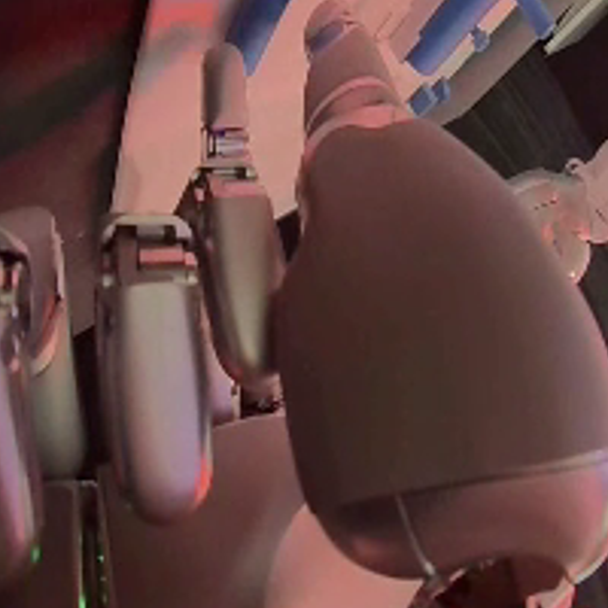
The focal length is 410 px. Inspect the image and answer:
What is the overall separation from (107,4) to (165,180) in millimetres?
108

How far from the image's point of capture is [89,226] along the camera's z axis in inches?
7.71

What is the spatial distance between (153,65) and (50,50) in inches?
1.43

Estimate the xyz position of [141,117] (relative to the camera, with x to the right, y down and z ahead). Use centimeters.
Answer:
(-6.3, -5.5, 14.0)

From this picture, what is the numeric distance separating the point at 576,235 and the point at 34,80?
0.44 m

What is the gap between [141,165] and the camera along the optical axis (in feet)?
0.56

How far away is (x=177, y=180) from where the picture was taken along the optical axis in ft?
0.68

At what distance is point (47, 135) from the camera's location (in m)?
0.12

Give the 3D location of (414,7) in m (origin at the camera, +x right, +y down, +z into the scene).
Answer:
(0.054, -0.111, 0.167)

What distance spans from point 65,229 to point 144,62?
0.10m

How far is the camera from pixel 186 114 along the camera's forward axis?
0.520 feet

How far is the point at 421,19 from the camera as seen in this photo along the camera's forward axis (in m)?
0.18

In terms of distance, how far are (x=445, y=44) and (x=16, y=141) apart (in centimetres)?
20.2

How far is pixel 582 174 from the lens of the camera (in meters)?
0.35

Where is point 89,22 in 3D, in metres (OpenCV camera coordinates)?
(-0.062, -0.060, 0.093)

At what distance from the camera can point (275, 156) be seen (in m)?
0.26

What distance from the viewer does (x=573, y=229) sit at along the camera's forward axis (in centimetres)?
35.9
